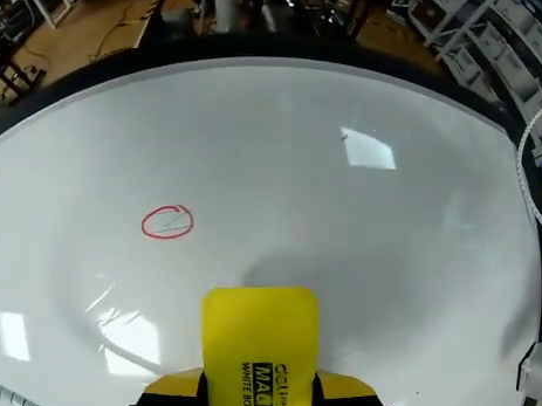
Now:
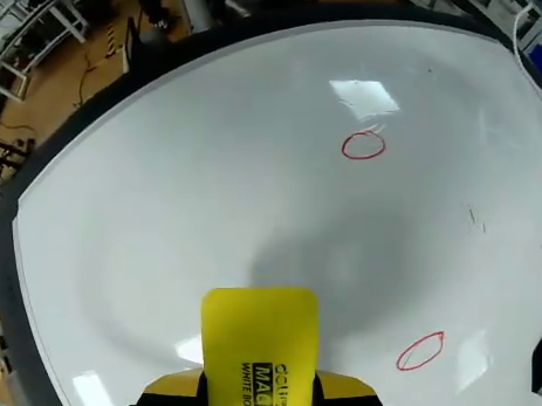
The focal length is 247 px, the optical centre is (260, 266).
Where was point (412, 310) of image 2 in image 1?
hidden
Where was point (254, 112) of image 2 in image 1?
[96, 162]
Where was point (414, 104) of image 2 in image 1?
[272, 181]
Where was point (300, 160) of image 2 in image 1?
[101, 224]
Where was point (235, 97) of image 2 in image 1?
[94, 140]
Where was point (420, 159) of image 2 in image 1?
[229, 255]
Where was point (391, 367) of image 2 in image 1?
out of view
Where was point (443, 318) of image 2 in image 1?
out of view
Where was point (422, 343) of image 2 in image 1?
out of view
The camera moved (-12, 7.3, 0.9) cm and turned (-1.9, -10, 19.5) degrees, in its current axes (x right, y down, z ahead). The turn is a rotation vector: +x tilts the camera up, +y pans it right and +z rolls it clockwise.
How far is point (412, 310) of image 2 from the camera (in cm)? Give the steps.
In image 1: hidden, so can't triangulate
Depth ≈ 14.9 cm
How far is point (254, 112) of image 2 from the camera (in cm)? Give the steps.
In image 1: (96, 162)
Lens distortion: too large to triangulate
Depth ≈ 16.4 cm
